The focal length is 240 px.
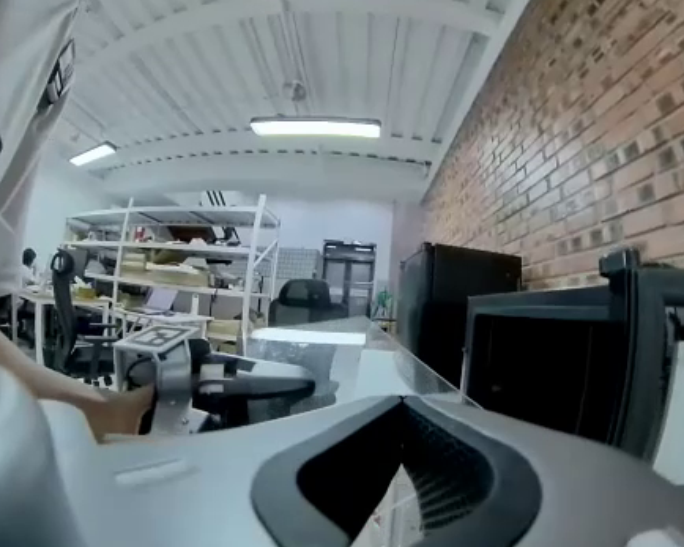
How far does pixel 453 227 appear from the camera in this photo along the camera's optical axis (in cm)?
156.9

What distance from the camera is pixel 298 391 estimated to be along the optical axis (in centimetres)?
20.6

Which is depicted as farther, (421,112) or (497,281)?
(421,112)

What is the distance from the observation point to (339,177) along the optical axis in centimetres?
286.1

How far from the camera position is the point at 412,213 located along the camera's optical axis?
3.657m

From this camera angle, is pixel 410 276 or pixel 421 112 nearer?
pixel 410 276

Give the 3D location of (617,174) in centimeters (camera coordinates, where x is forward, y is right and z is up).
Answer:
(29.5, 61.5, 25.0)

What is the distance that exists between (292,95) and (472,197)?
1519 millimetres

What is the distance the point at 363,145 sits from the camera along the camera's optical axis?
2.589 metres

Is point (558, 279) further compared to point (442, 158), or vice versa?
point (442, 158)

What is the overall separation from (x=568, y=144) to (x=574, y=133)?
4.0 cm

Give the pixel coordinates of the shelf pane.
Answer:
(317,341)

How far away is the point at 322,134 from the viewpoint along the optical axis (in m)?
2.526

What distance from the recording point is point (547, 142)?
55.6 cm

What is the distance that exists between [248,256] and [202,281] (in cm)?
54.0

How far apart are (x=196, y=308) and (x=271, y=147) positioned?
2.013 meters

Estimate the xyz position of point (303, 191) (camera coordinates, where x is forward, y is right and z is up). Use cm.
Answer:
(318.6, -53.9, 108.8)

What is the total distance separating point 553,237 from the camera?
537 millimetres
